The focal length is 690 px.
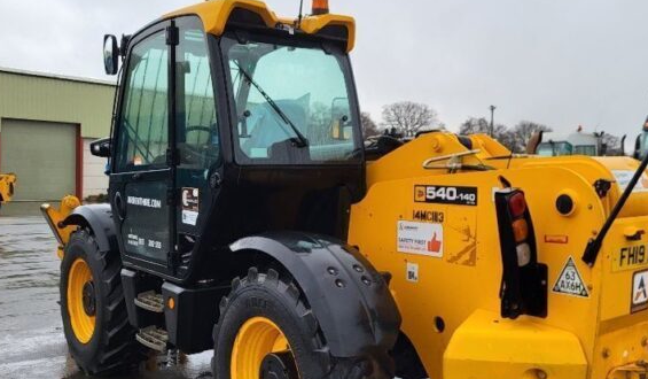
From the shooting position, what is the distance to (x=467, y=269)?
11.0 ft

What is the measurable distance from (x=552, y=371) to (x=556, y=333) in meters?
0.18

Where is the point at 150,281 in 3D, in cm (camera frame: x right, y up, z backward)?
(-120, -64, -492)

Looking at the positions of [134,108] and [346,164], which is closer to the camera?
[346,164]

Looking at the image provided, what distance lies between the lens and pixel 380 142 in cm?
429

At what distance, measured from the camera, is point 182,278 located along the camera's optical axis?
4.24 metres

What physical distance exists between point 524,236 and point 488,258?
272 mm

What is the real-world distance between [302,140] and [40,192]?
33563mm

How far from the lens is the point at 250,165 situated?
151 inches

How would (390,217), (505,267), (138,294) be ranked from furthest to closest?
(138,294) → (390,217) → (505,267)

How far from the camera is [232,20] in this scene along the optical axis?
155 inches

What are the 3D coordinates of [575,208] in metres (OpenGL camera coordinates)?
(1.11, -0.08, -2.98)

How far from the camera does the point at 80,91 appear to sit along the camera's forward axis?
35906mm

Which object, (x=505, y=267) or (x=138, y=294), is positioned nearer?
(x=505, y=267)

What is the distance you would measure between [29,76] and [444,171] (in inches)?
1353

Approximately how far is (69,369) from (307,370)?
3240 mm

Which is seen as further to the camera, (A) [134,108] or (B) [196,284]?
(A) [134,108]

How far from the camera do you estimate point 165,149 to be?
176 inches

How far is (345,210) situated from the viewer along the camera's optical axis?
13.6 ft

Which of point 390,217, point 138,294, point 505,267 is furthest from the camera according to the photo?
point 138,294

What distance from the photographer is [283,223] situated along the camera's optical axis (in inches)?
162

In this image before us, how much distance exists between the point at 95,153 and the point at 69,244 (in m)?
0.81

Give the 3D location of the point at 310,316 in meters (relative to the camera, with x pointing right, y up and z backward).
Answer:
(-0.06, -0.59, -3.26)
